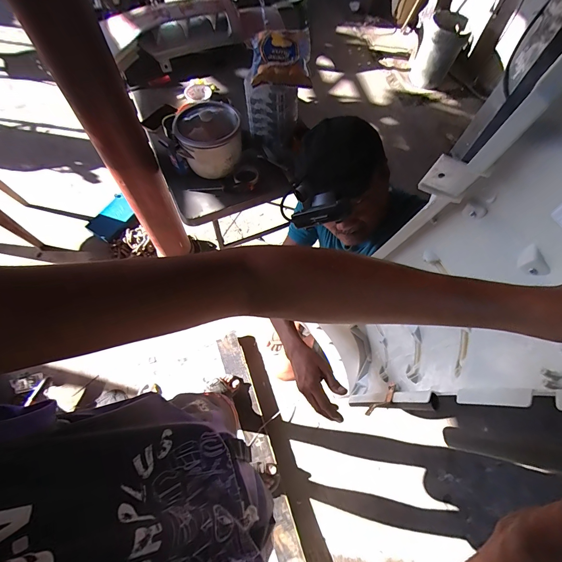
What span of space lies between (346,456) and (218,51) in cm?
180.3

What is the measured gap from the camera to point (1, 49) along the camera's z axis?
192.3 cm

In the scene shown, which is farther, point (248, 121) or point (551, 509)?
point (248, 121)

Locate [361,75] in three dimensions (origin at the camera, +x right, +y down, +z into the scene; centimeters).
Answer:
(60.9, -155.2, 237.4)

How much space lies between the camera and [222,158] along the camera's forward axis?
39.75 inches

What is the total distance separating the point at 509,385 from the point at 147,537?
0.423 metres

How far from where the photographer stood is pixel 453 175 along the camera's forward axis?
1.250ft

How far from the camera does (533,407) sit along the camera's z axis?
350mm

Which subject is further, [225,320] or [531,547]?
[225,320]

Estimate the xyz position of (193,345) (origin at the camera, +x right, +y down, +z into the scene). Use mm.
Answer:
(-398, 295, 1431)

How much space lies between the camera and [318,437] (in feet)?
4.524

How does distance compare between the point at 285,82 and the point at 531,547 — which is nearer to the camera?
the point at 531,547

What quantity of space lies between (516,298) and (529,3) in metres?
2.536

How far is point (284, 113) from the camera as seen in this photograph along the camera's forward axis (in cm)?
112.4

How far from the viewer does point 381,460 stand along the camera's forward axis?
4.384ft

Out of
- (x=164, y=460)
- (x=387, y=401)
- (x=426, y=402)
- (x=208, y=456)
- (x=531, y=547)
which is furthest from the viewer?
(x=387, y=401)

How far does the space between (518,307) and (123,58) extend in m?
1.607

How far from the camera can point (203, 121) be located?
102.9cm

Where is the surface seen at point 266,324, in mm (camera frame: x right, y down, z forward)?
(-67, 207, 1500)

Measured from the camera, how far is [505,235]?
1.336 feet

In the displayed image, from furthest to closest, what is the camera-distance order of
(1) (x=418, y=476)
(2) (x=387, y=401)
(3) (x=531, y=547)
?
(1) (x=418, y=476)
(2) (x=387, y=401)
(3) (x=531, y=547)

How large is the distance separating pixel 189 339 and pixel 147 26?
1.349 meters

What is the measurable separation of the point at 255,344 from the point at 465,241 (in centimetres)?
118.0
